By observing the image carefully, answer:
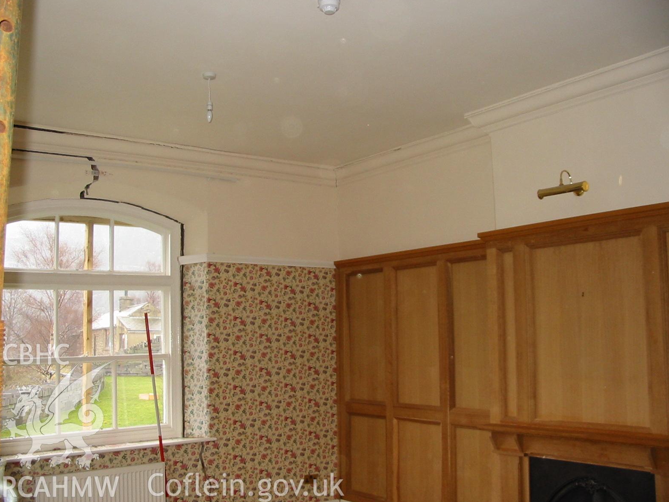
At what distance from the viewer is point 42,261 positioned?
4732 mm

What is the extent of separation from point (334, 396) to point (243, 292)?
1.29 m

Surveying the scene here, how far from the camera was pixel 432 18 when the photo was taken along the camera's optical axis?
306cm

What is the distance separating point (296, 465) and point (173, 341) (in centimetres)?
147

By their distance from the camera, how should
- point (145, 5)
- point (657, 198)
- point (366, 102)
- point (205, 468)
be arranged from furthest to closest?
point (205, 468) → point (366, 102) → point (657, 198) → point (145, 5)

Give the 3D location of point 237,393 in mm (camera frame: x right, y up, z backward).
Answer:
(-777, -1137, -5127)

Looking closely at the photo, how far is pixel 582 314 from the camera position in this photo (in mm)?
3640

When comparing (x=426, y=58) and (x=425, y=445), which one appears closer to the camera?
(x=426, y=58)

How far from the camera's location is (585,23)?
10.3 feet

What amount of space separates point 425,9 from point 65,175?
9.75 ft

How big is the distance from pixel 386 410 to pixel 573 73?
2902 millimetres

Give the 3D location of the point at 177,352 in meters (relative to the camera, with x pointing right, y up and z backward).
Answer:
(-1.27, -0.82, -5.17)

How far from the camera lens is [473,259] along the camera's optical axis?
15.2 ft

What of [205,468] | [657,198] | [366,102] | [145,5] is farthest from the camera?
[205,468]

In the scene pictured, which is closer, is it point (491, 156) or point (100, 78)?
point (100, 78)

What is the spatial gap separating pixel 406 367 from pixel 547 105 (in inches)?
88.9

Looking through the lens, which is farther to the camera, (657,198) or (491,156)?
(491,156)

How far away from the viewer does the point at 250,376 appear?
5225mm

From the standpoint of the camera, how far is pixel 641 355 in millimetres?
3376

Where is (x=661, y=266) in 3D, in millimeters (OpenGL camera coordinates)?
(1691, -78, -3322)

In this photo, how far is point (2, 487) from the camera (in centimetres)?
158

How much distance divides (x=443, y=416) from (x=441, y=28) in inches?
110

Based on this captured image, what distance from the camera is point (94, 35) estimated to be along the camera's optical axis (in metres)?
3.19
